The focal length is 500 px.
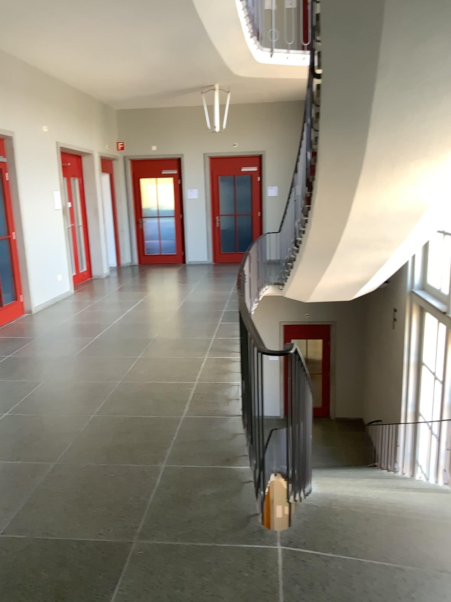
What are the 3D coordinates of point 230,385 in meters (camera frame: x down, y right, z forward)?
(0.78, 0.05, 4.25)

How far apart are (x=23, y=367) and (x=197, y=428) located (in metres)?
2.16

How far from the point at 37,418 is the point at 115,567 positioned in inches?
69.3

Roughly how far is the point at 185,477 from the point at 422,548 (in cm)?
129

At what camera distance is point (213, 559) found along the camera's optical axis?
2230 mm

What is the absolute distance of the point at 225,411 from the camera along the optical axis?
3.76 metres

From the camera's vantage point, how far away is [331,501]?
275 cm

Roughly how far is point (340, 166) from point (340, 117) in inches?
24.4

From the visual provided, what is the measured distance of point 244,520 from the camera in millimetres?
2498

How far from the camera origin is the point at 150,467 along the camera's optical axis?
3002mm

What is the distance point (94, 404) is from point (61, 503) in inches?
50.2

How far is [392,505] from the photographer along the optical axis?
9.30ft

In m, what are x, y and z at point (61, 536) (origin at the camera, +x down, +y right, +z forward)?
(1.17, -0.79, 2.41)

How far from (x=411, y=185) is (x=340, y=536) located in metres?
3.40

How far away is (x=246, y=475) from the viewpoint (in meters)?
2.92

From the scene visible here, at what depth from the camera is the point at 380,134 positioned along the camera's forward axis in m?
4.00

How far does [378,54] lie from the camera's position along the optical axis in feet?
10.6

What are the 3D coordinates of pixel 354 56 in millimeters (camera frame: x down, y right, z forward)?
(-1571, 860, 3303)
